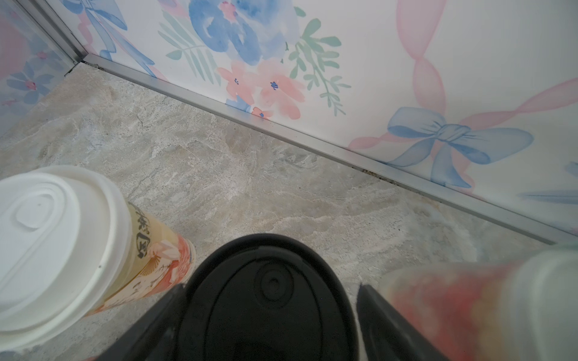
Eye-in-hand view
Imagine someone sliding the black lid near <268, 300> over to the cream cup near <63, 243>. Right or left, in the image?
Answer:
Left.
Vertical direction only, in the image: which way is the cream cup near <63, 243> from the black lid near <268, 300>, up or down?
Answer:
Up.
